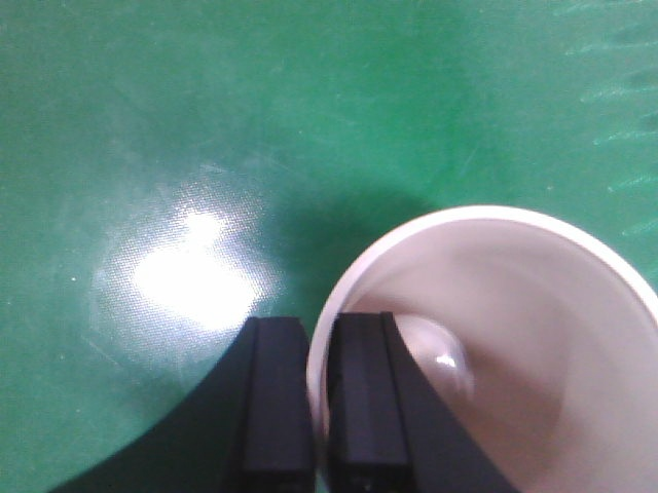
pixel <192, 273> camera range - 207 millimeters.
pixel <542, 201> observed depth - 214 millimeters.
pixel <444, 397> camera depth - 178 millimeters.
pixel <562, 302> range from camera - 135 millimeters.
distance pixel <542, 201> to pixel <192, 273> - 148 millimeters.
pixel <342, 68> ↔ pixel <102, 450> distance - 182 millimeters.
viewer distance to pixel <217, 162> - 210 millimeters.
camera-to-pixel <342, 68> distance - 215 millimeters.
